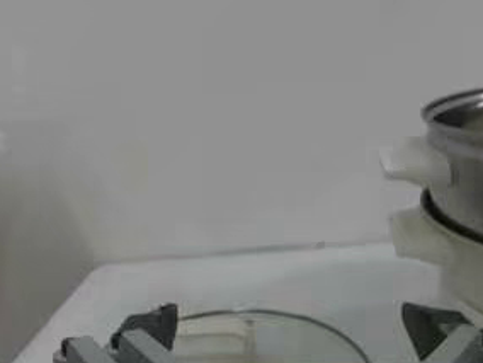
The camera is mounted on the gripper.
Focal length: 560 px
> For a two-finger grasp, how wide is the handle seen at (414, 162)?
4.8 cm or so.
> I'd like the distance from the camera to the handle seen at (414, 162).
39.3 cm or so.
